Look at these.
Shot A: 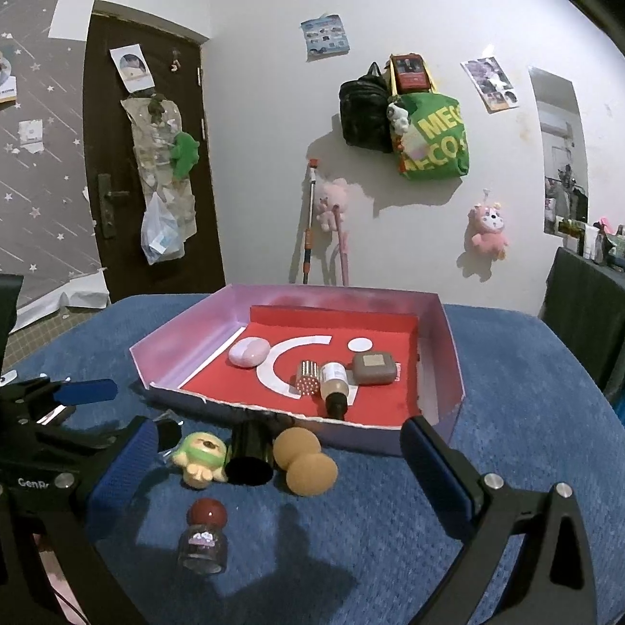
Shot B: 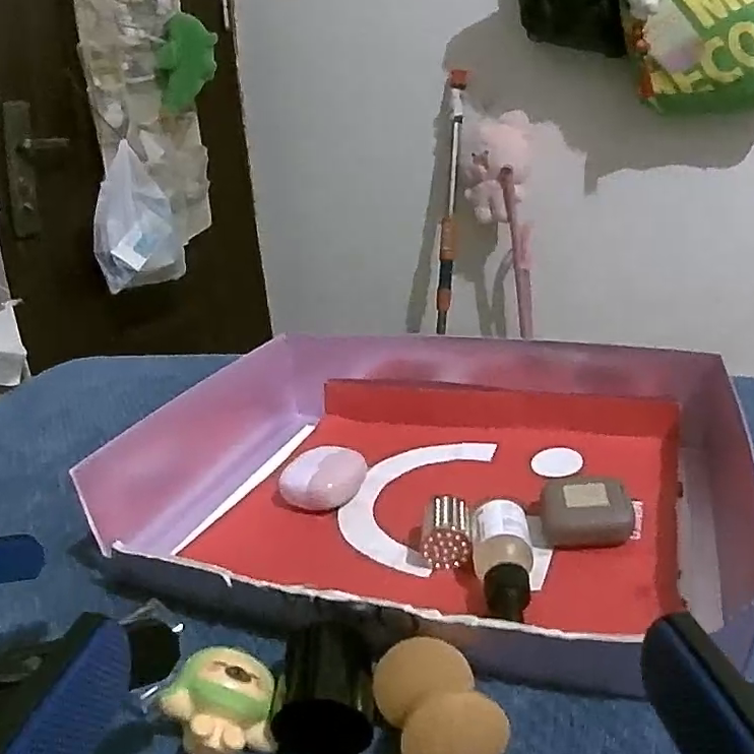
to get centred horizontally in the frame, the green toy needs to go right.
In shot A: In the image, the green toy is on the left.
